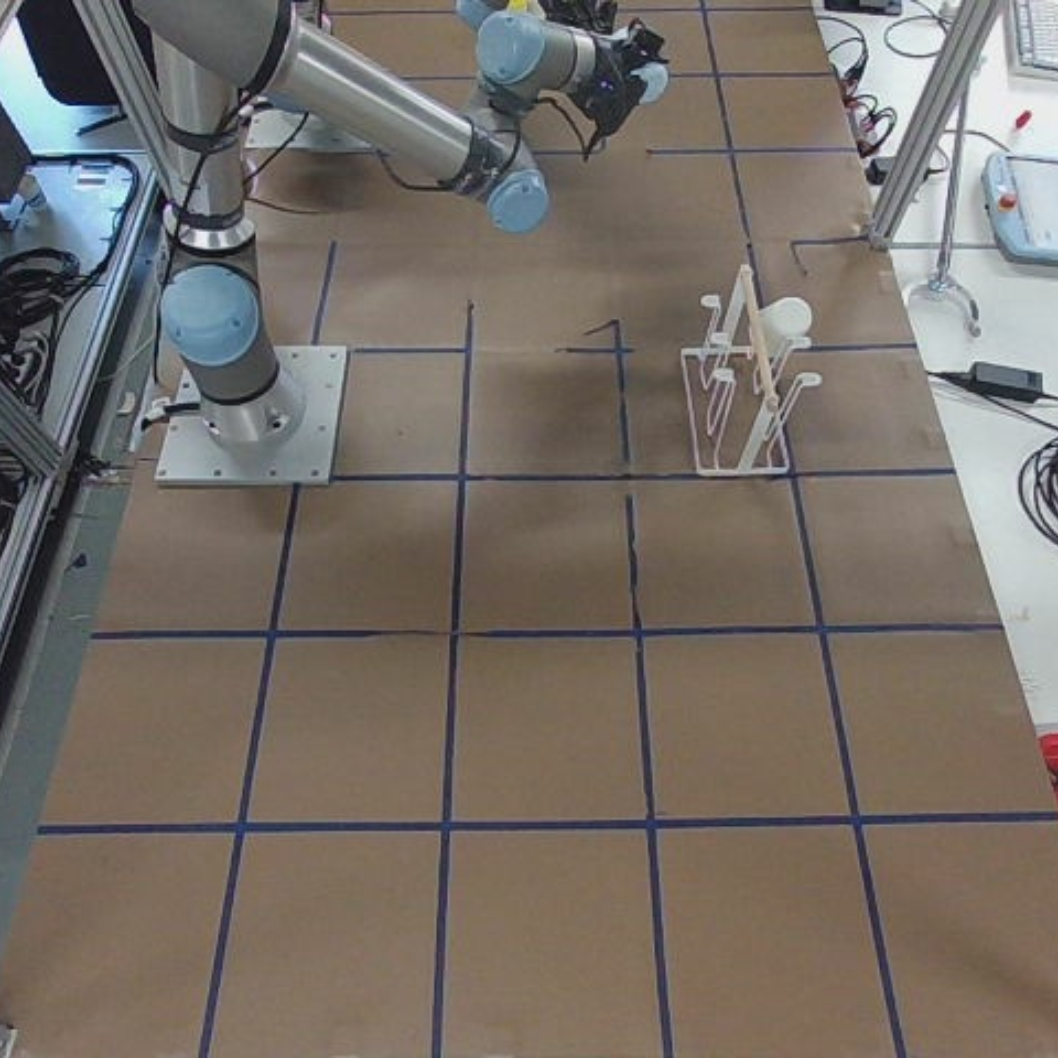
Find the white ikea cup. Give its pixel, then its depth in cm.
(785, 322), 112.6 cm
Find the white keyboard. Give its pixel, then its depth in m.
(1039, 45), 1.762 m
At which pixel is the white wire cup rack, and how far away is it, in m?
(732, 435), 1.197 m
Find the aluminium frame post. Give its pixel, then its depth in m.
(964, 42), 1.097 m
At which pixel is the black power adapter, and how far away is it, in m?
(1023, 384), 1.324 m
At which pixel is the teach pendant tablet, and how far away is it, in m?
(1056, 212), 1.521 m
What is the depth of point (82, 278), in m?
2.29
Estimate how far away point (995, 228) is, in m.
1.50
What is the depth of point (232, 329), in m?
1.03
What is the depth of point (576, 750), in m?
0.99
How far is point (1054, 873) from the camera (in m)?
0.91
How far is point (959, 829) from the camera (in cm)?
93.4
